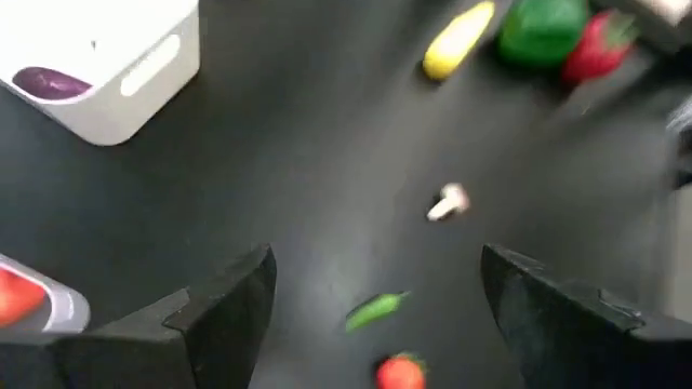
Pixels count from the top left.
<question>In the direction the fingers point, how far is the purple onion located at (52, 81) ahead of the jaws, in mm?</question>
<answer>Roughly 185 mm.</answer>
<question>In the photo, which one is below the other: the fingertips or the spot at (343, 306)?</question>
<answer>In the photo, the spot at (343, 306) is below the fingertips.</answer>
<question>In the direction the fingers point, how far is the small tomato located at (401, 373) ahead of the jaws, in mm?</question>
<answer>Roughly 108 mm.</answer>
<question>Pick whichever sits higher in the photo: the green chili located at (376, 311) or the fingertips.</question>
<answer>In the photo, the fingertips appear higher than the green chili located at (376, 311).</answer>
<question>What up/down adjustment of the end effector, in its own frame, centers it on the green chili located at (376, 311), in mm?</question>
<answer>For the arm to point straight at the green chili located at (376, 311), its up/down shift in the gripper frame is 131 mm down.</answer>
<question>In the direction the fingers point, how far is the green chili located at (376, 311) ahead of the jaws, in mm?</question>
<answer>Roughly 142 mm.</answer>
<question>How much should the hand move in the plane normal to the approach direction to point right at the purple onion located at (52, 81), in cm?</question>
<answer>You'd move 24.0 cm to the left and 4.9 cm up.</answer>
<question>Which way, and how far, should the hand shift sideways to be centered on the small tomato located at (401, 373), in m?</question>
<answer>Just about 0.030 m to the right.</answer>
